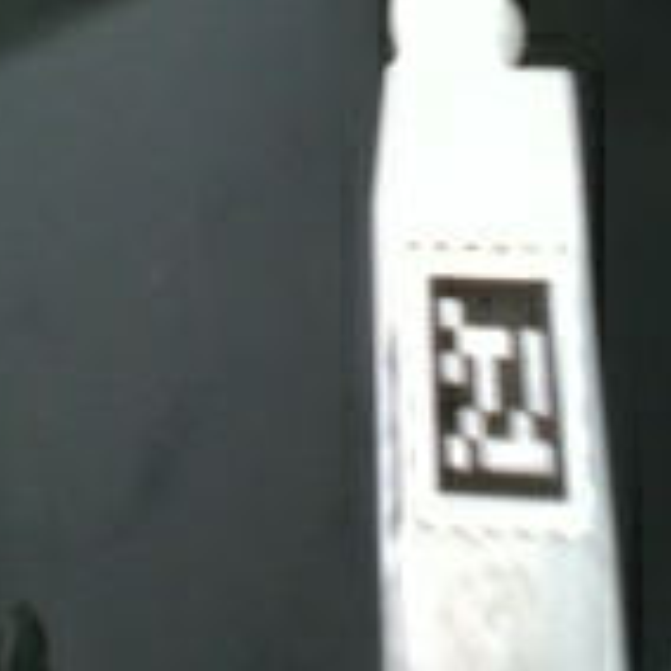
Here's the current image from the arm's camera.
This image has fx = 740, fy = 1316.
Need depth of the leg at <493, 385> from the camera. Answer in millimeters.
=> The camera sees the leg at <493, 385> at a depth of 115 mm.
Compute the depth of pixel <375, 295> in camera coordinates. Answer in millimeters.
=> The depth of pixel <375, 295> is 149 mm.
